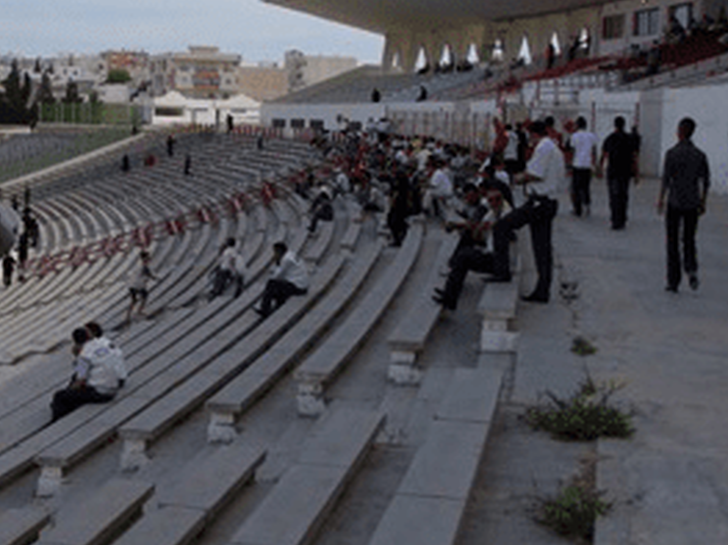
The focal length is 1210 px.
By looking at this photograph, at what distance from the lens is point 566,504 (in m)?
5.34

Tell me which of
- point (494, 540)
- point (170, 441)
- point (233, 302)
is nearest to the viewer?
point (494, 540)

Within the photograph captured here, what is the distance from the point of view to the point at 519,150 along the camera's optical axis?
19590 millimetres

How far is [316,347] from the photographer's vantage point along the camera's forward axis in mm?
10465

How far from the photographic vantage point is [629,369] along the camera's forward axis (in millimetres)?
8024

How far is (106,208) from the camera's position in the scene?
42.7 metres

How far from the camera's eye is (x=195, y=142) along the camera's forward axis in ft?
180

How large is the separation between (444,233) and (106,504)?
11593 millimetres

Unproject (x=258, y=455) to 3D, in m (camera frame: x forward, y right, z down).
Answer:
(6.29, -0.55, 0.94)

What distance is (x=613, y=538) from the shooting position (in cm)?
497

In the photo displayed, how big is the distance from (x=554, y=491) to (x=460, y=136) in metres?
28.7

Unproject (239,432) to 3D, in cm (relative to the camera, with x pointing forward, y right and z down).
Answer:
(795, -82, 104)

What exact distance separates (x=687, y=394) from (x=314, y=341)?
4037 millimetres

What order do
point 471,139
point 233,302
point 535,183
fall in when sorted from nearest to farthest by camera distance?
1. point 535,183
2. point 233,302
3. point 471,139

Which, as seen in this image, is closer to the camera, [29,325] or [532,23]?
[29,325]

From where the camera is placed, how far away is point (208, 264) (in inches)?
919

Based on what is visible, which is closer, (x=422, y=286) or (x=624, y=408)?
(x=624, y=408)

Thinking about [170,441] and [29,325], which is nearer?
[170,441]

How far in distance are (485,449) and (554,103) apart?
989 inches

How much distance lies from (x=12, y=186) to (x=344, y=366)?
4893 centimetres

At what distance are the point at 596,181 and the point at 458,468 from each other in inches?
753

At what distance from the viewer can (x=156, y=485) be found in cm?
631

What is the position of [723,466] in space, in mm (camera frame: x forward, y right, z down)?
(6003, 1660, 892)
